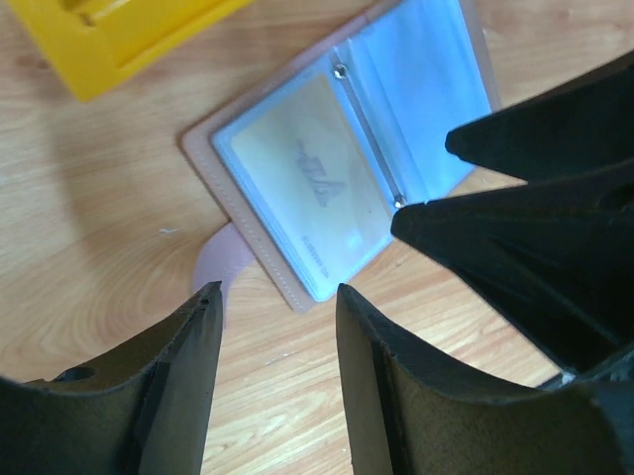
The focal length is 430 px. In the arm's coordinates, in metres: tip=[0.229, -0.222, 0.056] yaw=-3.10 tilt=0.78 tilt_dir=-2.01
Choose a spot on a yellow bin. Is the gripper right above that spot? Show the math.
Yellow bin: at (100, 37)
Where the gripper would land: (232, 257)
Error right in the picture ≈ -0.052 m
Error up in the picture ≈ 0.078 m
Picture right, in the arm's axes = (cos(yaw), sin(yaw)) = (cos(-3.10), sin(-3.10)) = (-0.999, -0.042)
Picture up, in the arm's axes = (-sin(yaw), cos(yaw)) = (0.042, -0.999)
Move = error right × picture right + error up × picture up = -0.052 × (-0.999, -0.042) + 0.078 × (0.042, -0.999) = (0.055, -0.076) m
Target = tip + move = (0.229, -0.222) + (0.055, -0.076) = (0.284, -0.298) m
Length of the move = √(0.055² + (-0.076)²) = 0.094 m
Lined up (within 0.02 m)? 0.094 ≥ 0.02, so no
